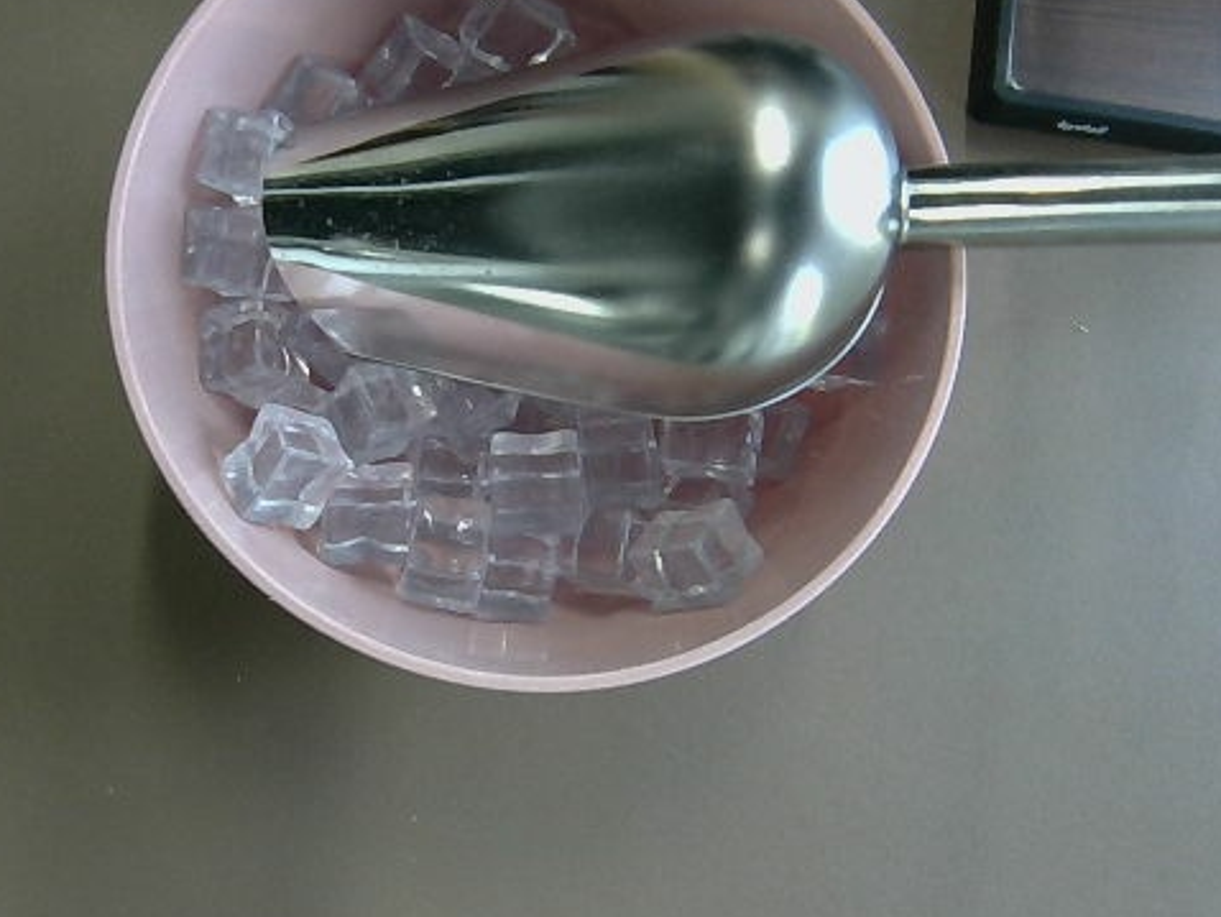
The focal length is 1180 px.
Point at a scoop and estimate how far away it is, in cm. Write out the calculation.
Location: (652, 231)
Endpoints: (739, 35), (805, 384)
Span in pixels = √((805 − 739)² + (384 − 35)²) = 355 px
Real span ≈ 8.0 cm
Distance = focal length × real span / span in pixels = 1180 × 8.0 / 355 = 26.6 cm
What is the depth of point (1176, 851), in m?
0.36
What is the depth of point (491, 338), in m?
0.28
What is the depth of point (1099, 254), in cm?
38.0
